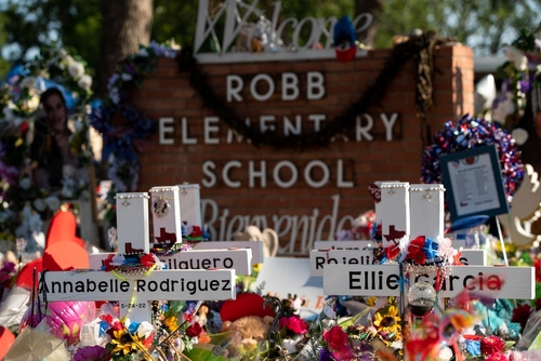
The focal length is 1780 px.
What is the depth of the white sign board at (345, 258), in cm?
806.2
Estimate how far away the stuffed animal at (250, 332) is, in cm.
845.3
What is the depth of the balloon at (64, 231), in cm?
947.7
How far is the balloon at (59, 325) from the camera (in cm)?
757.0
